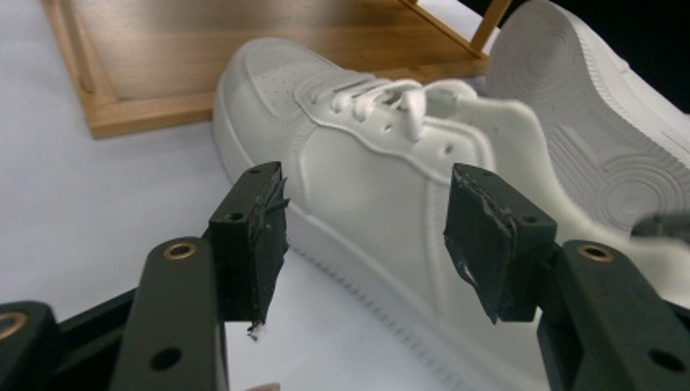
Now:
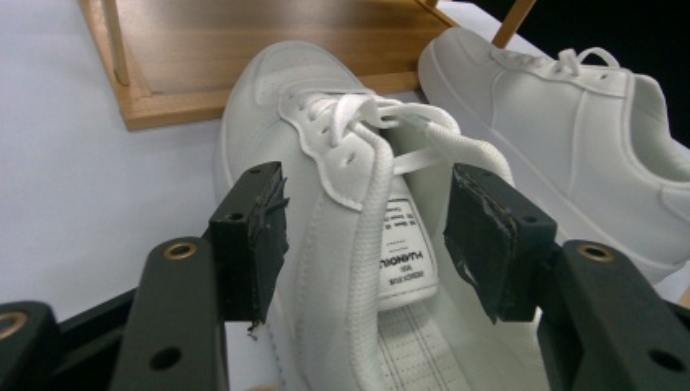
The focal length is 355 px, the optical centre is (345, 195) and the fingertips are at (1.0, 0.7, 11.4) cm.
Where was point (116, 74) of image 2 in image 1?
[81, 80]
